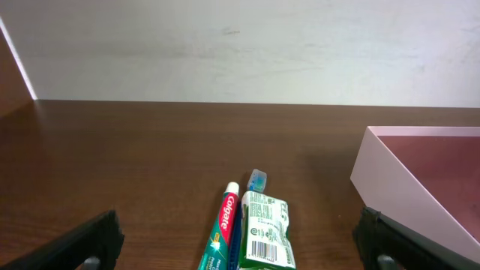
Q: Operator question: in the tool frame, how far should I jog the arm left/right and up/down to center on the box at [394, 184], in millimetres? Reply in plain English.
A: Go 172 mm right and 97 mm down.
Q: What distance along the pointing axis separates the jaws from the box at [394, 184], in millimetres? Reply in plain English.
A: Approx. 149 mm.
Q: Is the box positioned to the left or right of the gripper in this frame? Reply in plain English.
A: Looks like right.
